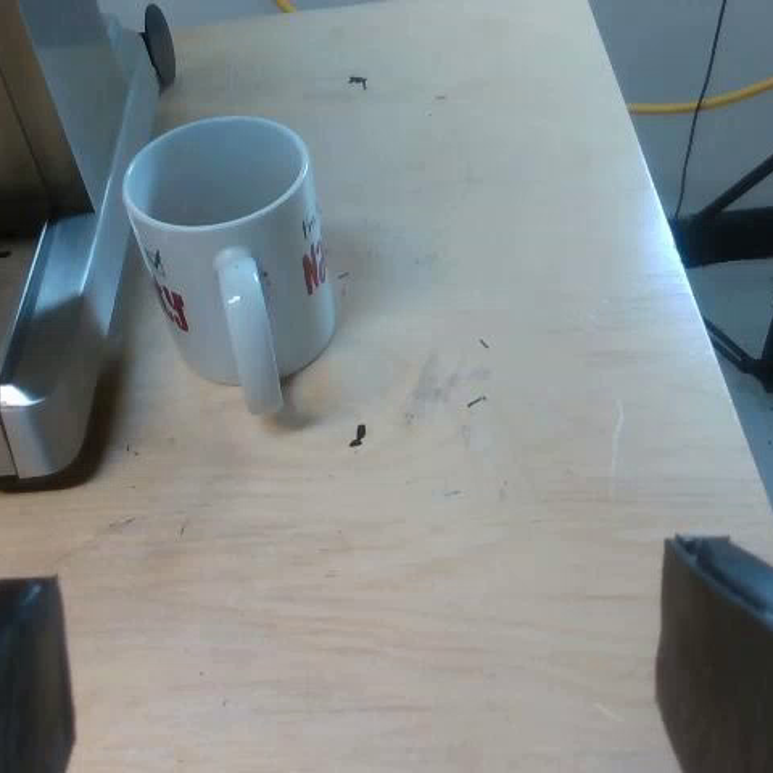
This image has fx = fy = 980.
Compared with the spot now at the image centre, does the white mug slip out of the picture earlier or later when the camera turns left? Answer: Later.
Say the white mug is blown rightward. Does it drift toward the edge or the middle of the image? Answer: The middle.
